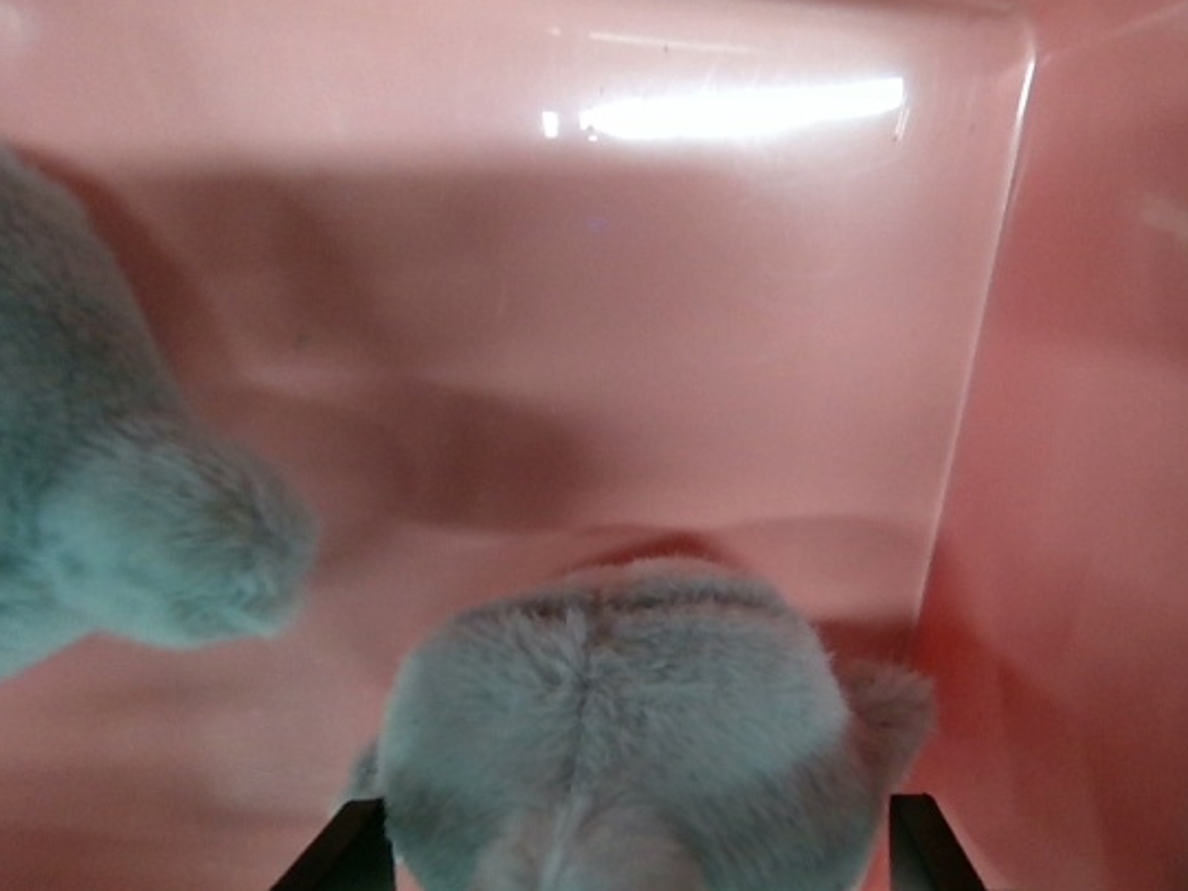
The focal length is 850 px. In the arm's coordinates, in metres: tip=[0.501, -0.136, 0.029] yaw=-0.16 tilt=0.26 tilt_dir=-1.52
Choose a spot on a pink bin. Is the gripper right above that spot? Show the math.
Pink bin: at (958, 301)
Where the gripper would land: (640, 718)
Error right in the image ≈ 0.063 m
Error up in the image ≈ 0.092 m
Image right, in the arm's axes = (cos(yaw), sin(yaw)) = (cos(-0.16), sin(-0.16)) = (0.987, -0.159)
Image up, in the arm's axes = (-sin(yaw), cos(yaw)) = (0.159, 0.987)
Move = error right × image right + error up × image up = 0.063 × (0.987, -0.159) + 0.092 × (0.159, 0.987) = (0.077, 0.081) m
Goal = tip + move = (0.501, -0.136) + (0.077, 0.081) = (0.578, -0.055) m
Length of the move = √(0.077² + 0.081²) = 0.112 m
Lined up (within 0.02 m)? 0.112 ≥ 0.02, so no
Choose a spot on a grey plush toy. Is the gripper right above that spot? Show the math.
Grey plush toy: at (626, 764)
Where the gripper would land: (640, 718)
Error right in the image ≈ -0.002 m
Error up in the image ≈ 0.035 m (as if seen from straight overhead; perspective puts the point's pixel below the landing spot)
Image right, in the arm's axes = (cos(yaw), sin(yaw)) = (cos(-0.16), sin(-0.16)) = (0.987, -0.159)
Image up, in the arm's axes = (-sin(yaw), cos(yaw)) = (0.159, 0.987)
Move = error right × image right + error up × image up = -0.002 × (0.987, -0.159) + 0.035 × (0.159, 0.987) = (0.004, 0.035) m
Goal = tip + move = (0.501, -0.136) + (0.004, 0.035) = (0.505, -0.101) m
Length of the move = √(0.004² + 0.035²) = 0.035 m
Lined up (within 0.02 m)? 0.035 ≥ 0.02, so no
